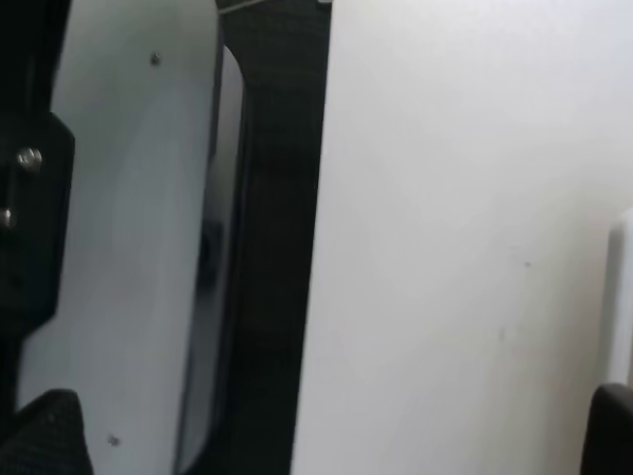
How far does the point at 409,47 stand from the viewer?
32.5 cm

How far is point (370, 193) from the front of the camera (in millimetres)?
324

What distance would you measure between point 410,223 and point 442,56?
85 millimetres

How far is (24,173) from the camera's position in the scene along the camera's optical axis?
27.7 cm

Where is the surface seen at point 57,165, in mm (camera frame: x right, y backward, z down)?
(-113, -284, -31)

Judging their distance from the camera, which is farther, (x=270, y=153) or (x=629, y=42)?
(x=270, y=153)

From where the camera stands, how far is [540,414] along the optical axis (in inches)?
12.56

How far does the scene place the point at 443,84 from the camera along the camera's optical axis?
1.063 feet

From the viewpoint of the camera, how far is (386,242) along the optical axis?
32.3cm

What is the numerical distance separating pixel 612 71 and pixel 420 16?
0.098 m

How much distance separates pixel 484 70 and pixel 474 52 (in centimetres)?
1.0

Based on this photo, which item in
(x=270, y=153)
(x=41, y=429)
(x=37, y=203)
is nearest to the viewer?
(x=41, y=429)

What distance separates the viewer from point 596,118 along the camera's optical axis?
1.053ft

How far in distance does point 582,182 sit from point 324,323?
0.475 feet

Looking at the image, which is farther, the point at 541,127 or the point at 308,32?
the point at 308,32

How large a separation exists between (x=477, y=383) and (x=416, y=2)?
192 mm

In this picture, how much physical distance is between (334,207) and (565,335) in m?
0.130

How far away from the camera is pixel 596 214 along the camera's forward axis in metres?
0.320

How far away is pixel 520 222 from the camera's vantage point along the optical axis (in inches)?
12.64

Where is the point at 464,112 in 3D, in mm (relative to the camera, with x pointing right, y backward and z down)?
(74, -323, -62)

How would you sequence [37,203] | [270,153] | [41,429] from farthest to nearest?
[270,153], [37,203], [41,429]

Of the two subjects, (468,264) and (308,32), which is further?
(308,32)

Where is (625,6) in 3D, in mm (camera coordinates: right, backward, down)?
(152, -322, -114)
